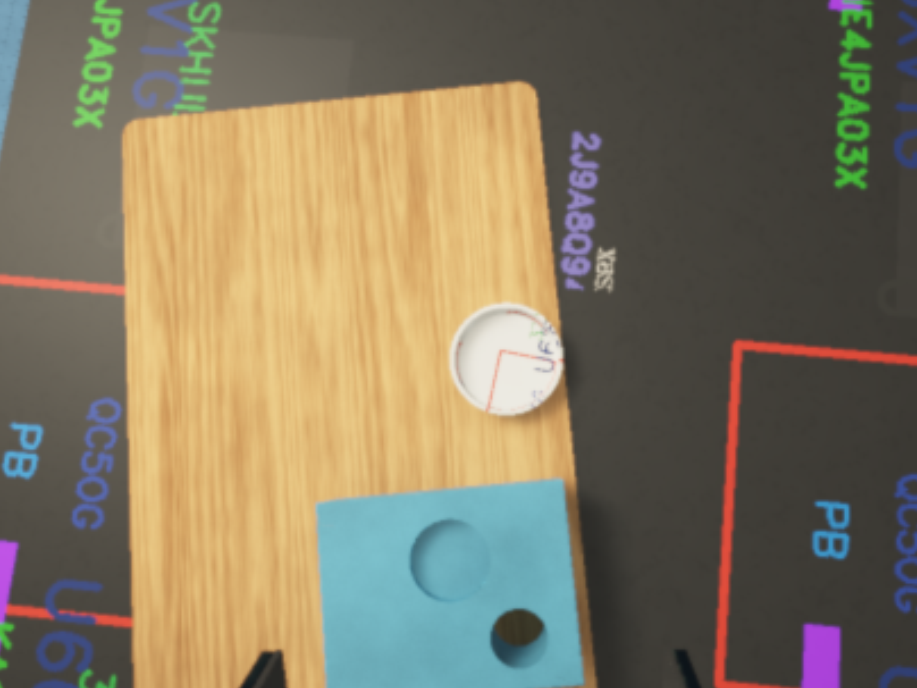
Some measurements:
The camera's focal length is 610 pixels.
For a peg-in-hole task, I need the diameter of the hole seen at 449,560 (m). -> 0.04 m
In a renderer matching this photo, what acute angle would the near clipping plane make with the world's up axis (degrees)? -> 78°
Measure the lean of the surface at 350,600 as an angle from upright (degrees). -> 90°
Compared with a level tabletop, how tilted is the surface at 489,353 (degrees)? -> 0°
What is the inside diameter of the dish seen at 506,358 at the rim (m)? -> 0.05 m
